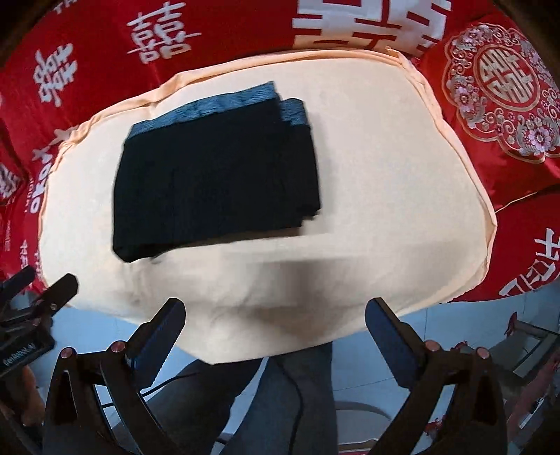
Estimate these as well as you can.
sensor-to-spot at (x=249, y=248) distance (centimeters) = 30
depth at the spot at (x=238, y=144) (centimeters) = 27
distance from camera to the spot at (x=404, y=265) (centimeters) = 29
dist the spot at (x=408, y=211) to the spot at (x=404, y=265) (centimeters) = 9
